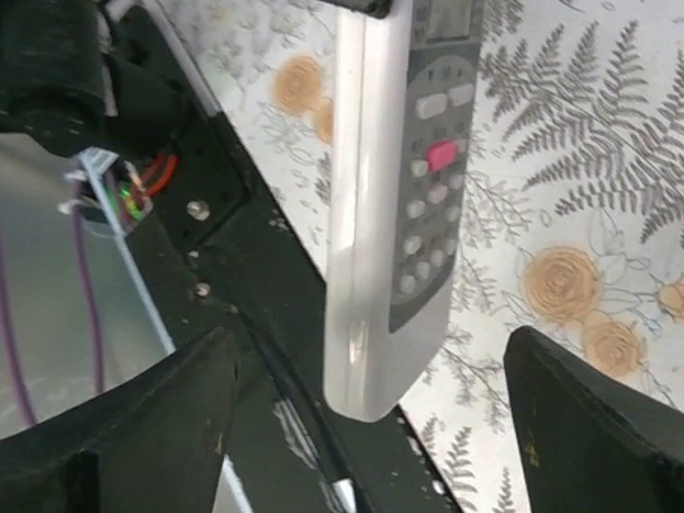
Question: How much more distant from the viewpoint is the surface at (105, 21) than the surface at (40, 88)? Tell me briefly.
Answer: About 0.165 m.

Question: Checking: how far is the surface at (202, 87) from my camera right now? Tell me briefly.
Answer: Depth: 0.477 m.

Question: How far is the surface at (105, 21) to the surface at (108, 283)? Tell me briefly.
Answer: They're about 0.207 m apart.

Question: the depth at the surface at (415, 469)? Tell me briefly.
Answer: That's 0.364 m.

Question: Does the gap between the lens and the surface at (294, 491) exceed 0.3 m?
Answer: yes

Question: How distant is the surface at (40, 88) from the surface at (117, 205)? Tell me briefly.
Answer: Approximately 0.157 m.

Question: What depth does the camera see the surface at (108, 283) at? Tell me briefly.
Answer: 0.504 m.

Question: Distance of the surface at (117, 205) from the lens? Tell me briefly.
Answer: Roughly 0.508 m from the viewpoint.

